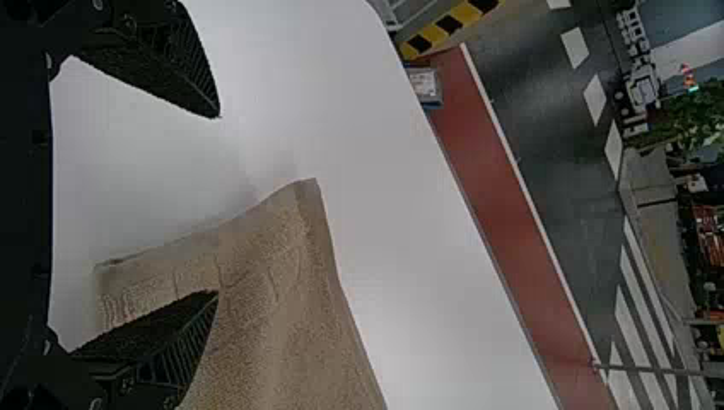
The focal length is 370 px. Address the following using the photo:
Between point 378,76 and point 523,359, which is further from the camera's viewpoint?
point 523,359

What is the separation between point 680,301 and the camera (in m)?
6.663

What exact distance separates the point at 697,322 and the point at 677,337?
93.0 cm

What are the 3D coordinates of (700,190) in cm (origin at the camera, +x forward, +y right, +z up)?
(965.7, 893.6, 34.4)

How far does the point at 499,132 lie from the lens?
9.324 feet

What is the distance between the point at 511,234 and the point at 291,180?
249.0 centimetres

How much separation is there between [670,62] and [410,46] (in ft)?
42.738

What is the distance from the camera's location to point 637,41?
444.26 inches

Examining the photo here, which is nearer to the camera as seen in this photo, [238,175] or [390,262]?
[238,175]

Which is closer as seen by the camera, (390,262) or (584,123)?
(390,262)

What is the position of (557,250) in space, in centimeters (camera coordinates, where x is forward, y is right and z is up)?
(310.1, 164.6, -39.4)

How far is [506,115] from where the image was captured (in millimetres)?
3059

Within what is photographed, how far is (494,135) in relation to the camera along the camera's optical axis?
9.051ft

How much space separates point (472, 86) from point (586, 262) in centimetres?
219.0

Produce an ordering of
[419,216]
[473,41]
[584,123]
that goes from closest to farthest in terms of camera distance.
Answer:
[419,216], [473,41], [584,123]

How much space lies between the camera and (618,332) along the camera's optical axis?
3.775 m

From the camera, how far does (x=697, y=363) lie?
599.1 centimetres

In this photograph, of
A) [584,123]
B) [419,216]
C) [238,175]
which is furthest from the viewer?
[584,123]

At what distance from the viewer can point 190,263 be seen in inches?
8.93

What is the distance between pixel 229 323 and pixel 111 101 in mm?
156

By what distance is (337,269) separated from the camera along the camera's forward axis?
0.952ft

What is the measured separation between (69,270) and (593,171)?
5532 mm

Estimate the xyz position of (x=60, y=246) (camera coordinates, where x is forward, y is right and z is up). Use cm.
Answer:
(19.1, -15.8, -2.3)
